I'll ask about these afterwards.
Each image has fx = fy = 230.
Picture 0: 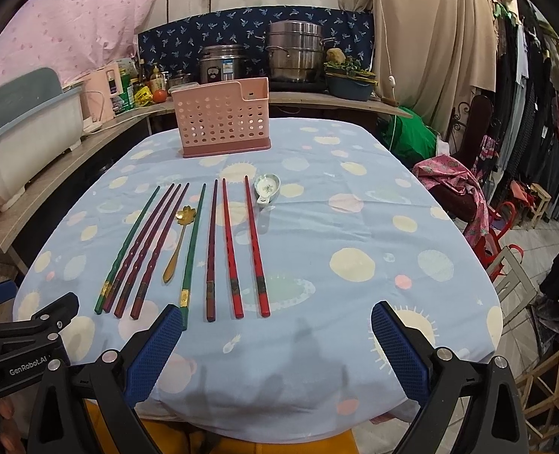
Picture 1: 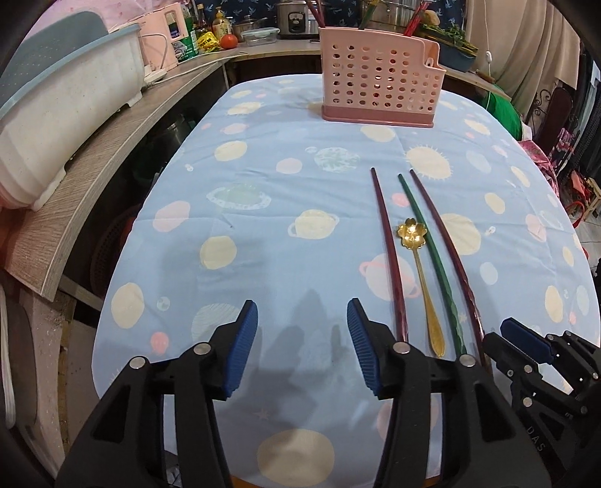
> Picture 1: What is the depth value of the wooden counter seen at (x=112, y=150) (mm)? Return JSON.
{"result_mm": 212}
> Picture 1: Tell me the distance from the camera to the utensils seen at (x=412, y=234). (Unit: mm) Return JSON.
{"result_mm": 188}
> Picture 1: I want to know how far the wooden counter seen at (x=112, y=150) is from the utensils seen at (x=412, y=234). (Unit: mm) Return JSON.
{"result_mm": 369}
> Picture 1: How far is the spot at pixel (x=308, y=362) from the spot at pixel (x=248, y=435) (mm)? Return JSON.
{"result_mm": 71}
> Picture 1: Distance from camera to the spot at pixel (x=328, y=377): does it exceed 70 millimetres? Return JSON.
{"result": true}
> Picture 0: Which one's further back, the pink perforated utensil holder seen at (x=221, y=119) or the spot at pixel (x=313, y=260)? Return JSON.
{"result": "pink perforated utensil holder seen at (x=221, y=119)"}
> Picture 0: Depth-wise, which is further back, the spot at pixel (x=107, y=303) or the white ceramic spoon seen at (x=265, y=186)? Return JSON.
{"result": "white ceramic spoon seen at (x=265, y=186)"}
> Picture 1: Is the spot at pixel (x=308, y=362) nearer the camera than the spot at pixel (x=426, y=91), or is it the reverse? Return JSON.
{"result": "spot at pixel (x=308, y=362)"}
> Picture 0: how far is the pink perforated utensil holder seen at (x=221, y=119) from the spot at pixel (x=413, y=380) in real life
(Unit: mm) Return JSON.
{"result_mm": 463}
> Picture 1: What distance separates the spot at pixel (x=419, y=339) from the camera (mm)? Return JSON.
{"result_mm": 145}
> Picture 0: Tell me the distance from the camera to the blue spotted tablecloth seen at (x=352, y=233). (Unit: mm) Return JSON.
{"result_mm": 264}
